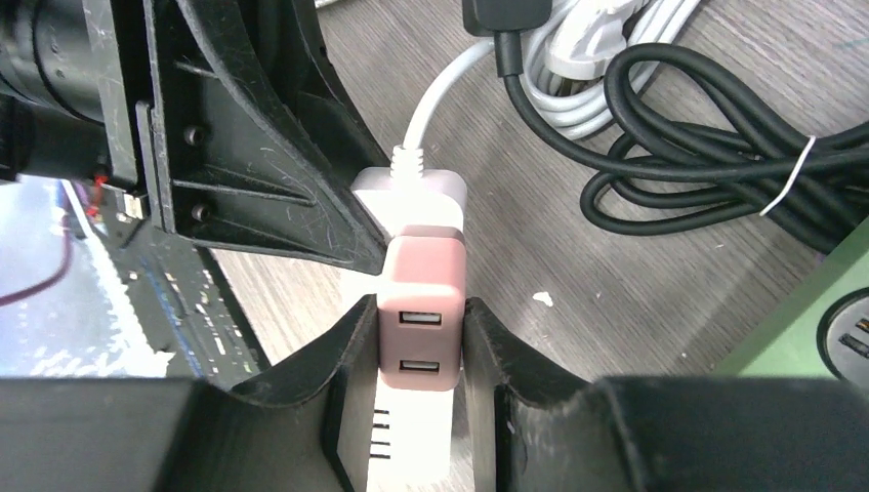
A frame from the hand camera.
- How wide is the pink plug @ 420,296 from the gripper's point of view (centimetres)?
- Somewhere near 2.4 cm.
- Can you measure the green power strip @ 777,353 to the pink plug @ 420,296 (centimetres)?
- They're about 12.3 cm apart.
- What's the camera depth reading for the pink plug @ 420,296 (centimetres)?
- The depth is 12.6 cm.
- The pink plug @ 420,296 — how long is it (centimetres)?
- I make the pink plug @ 420,296 about 5.6 cm.
